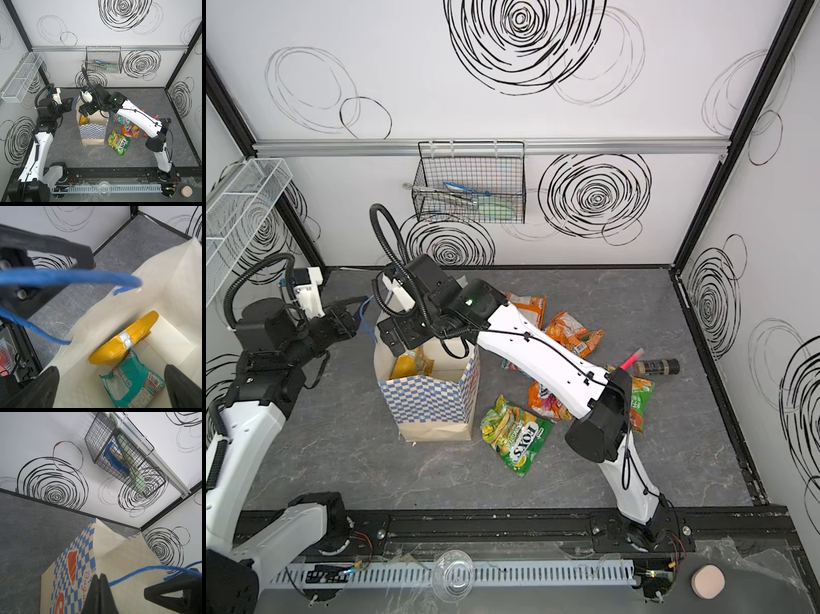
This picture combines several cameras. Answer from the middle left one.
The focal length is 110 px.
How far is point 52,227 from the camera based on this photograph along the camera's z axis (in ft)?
1.366

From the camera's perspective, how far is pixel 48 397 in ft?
0.276

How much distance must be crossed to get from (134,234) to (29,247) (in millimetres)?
518

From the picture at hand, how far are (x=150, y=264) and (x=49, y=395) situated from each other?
0.137 metres

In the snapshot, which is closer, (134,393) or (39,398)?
(39,398)

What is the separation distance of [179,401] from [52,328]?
0.462m

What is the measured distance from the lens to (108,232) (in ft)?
1.848

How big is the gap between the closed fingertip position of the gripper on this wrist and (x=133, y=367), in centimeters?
22.5

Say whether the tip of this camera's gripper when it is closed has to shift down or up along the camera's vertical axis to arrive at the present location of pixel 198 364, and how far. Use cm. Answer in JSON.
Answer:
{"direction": "down", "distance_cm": 7.2}

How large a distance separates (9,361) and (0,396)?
0.668 feet

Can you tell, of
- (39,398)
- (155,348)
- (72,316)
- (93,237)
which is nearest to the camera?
(39,398)

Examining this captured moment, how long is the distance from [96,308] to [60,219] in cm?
42.7

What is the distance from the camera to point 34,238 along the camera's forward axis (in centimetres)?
8.4

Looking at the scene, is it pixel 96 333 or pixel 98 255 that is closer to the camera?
pixel 96 333

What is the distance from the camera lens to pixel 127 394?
0.272m

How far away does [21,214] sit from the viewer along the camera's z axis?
1.154 ft

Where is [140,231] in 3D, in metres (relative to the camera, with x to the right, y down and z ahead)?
(0.174, -0.314, 0.482)

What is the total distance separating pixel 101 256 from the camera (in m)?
0.502

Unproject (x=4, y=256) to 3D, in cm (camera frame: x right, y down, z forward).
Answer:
(-6.8, -3.4, 8.7)

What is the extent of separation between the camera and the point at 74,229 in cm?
46.3

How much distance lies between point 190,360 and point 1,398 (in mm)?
458

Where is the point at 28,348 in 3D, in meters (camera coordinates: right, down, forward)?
(-0.279, 0.150, 0.470)

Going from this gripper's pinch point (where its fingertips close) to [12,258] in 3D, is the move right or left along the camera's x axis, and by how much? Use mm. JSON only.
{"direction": "left", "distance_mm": 76}

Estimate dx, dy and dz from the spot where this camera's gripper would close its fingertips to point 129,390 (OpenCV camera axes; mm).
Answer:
(63, 141, 178)

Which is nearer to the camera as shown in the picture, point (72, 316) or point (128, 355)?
point (128, 355)

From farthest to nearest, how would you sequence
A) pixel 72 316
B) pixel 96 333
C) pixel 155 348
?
pixel 72 316
pixel 155 348
pixel 96 333

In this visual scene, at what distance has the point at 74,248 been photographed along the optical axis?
0.308 feet
